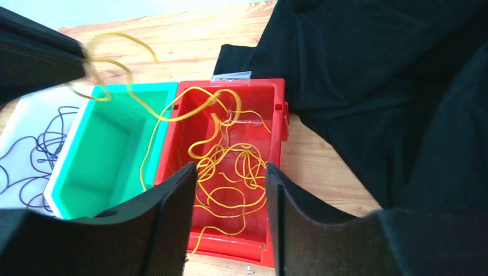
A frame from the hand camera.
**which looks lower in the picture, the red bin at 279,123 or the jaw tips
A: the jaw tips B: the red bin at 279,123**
A

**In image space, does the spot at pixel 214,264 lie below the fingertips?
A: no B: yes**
B

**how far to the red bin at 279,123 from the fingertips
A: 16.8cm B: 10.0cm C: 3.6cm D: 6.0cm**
B

